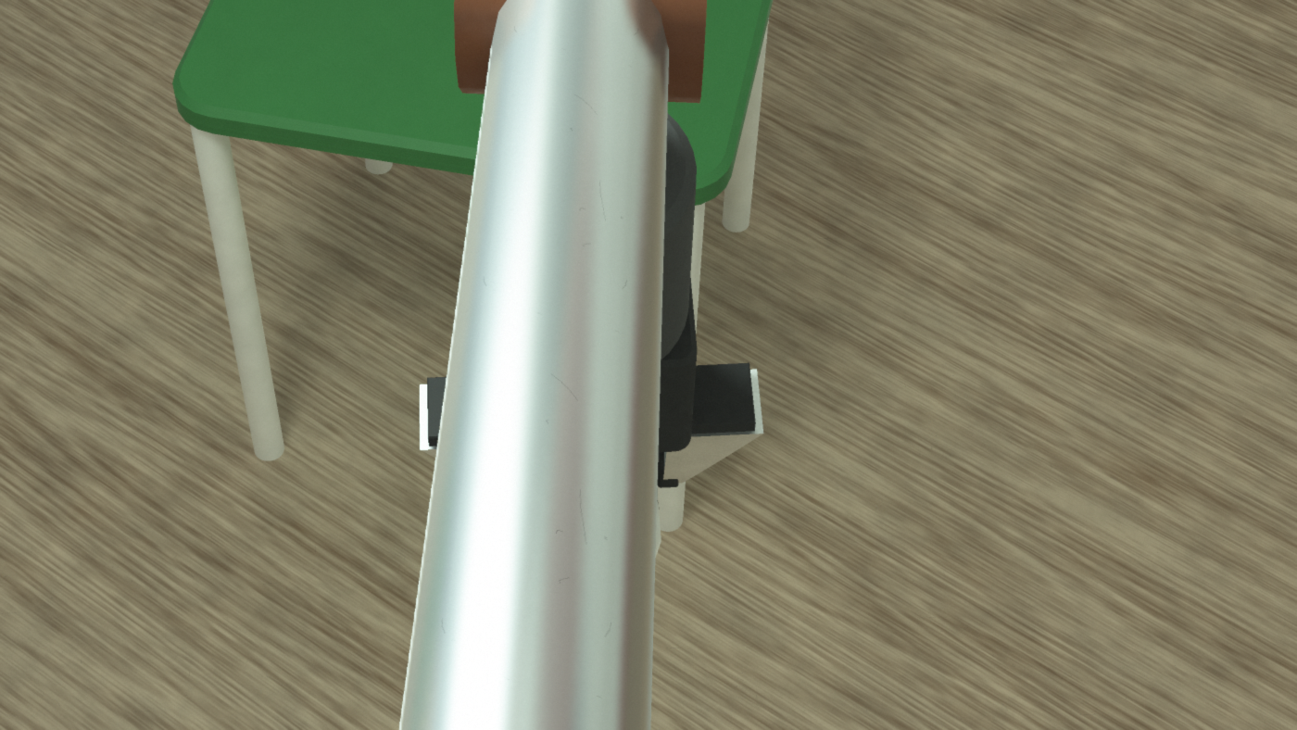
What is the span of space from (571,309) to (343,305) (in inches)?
68.10

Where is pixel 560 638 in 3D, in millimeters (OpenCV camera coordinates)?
(-14, 43, 327)

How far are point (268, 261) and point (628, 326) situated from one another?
1776 millimetres

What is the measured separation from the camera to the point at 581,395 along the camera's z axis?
368 mm

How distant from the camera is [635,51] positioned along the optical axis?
1.478 feet

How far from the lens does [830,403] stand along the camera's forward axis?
2027 mm

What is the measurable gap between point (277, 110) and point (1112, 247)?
37.25 inches

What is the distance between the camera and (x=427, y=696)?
32.6 cm

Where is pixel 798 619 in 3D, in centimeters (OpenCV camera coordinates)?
(13.3, 22.6, 187.2)

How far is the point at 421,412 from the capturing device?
66.5cm

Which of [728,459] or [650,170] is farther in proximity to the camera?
[728,459]

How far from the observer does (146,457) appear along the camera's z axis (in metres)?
1.964

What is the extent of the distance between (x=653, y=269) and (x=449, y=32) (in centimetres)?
128.9

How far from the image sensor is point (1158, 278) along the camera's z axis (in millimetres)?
2140

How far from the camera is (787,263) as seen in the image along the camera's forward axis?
7.016 ft

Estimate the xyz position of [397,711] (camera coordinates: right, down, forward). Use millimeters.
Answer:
(-214, 297, 1803)

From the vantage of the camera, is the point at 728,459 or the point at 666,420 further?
the point at 728,459

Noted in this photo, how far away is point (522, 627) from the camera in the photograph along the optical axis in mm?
328

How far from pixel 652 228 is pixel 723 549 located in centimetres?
151.4

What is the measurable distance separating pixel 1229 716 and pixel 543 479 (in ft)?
5.204

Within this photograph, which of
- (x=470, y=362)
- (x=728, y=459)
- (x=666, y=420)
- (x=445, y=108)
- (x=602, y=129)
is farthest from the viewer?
(x=728, y=459)

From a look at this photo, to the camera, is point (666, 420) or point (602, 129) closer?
point (602, 129)

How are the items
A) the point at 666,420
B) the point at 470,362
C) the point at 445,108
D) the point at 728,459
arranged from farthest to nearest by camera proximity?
1. the point at 728,459
2. the point at 445,108
3. the point at 666,420
4. the point at 470,362
